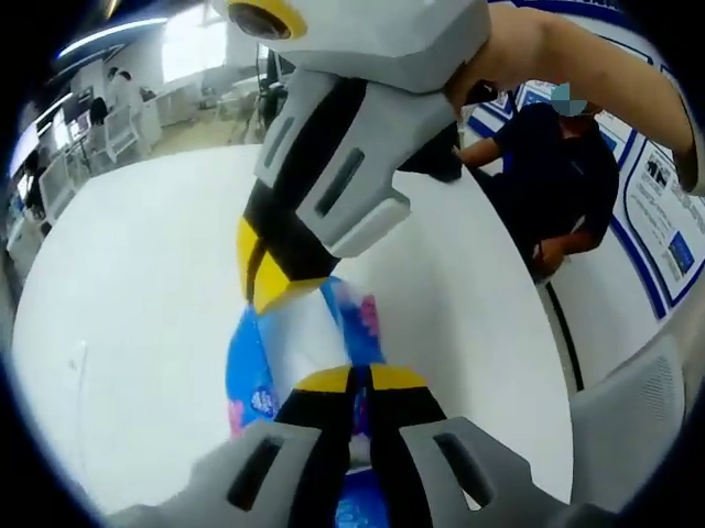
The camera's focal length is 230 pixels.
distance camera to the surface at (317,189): 8 cm.
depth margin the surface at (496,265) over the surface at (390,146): 20 cm.
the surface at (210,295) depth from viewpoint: 19 cm.
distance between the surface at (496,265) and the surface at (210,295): 32 cm.
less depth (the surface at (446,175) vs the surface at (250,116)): The surface at (446,175).
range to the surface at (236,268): 21 cm.
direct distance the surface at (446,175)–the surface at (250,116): 201 cm.
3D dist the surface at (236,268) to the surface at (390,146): 20 cm.
